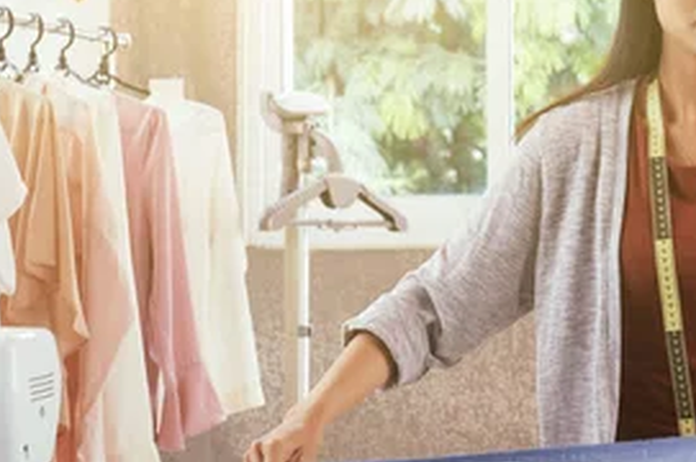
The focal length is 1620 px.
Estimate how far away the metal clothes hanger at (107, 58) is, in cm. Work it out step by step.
Edges: (98, 29), (147, 96)
Real size ≈ 16.7 cm
Size in pixels = sqrt((147 - 98)^2 + (96 - 29)^2) = 83 px
Distance from the camera = focal length * real size / size in pixels = 1620 * 16.7 / 83 = 326.0 cm
